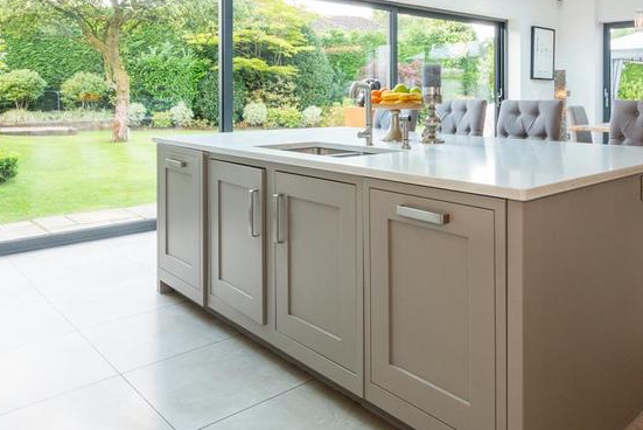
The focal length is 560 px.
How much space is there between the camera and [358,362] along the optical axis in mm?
1881

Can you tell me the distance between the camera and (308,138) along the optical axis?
292cm

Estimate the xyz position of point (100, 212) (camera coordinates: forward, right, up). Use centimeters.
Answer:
(469, -165, 5)

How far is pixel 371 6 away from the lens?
578 cm

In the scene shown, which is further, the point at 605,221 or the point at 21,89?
the point at 21,89

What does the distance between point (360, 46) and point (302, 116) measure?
3.54ft

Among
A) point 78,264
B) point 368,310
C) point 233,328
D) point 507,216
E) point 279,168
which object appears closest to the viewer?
point 507,216

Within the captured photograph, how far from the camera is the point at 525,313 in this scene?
132cm

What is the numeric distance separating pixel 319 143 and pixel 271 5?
2928 millimetres

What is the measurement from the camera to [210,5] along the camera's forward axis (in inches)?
189

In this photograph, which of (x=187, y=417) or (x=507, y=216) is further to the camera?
(x=187, y=417)

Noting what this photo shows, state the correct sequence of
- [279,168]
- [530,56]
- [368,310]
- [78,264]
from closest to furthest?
1. [368,310]
2. [279,168]
3. [78,264]
4. [530,56]

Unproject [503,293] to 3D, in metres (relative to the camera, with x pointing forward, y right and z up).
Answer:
(1.35, 0.45, -0.19)

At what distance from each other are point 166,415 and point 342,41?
4406mm

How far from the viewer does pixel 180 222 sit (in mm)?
2995

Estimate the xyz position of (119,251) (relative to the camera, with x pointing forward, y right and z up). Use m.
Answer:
(4.27, -1.37, -0.23)

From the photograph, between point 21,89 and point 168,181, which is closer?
point 168,181

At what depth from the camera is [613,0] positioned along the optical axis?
701 centimetres

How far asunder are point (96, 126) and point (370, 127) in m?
2.61

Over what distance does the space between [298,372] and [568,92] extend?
700cm

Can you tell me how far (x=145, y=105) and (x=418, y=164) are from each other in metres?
3.39

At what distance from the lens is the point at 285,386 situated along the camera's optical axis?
220 cm

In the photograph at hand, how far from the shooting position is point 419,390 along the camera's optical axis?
166cm
